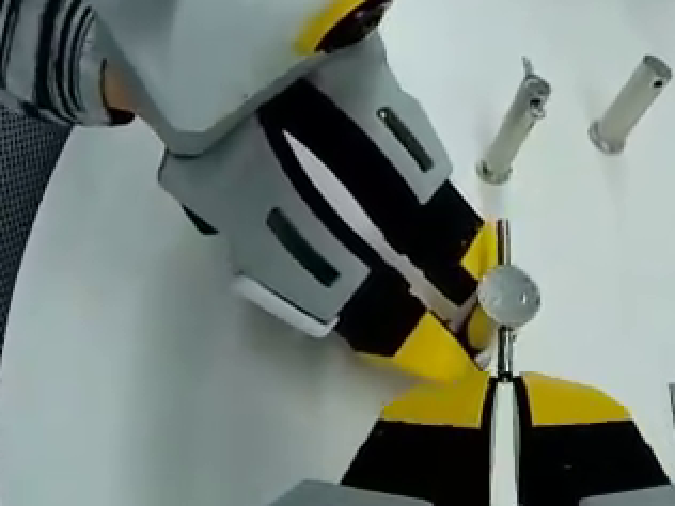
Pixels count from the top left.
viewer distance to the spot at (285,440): 162 mm
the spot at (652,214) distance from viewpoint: 210 mm
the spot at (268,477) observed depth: 156 mm
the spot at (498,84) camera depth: 250 mm
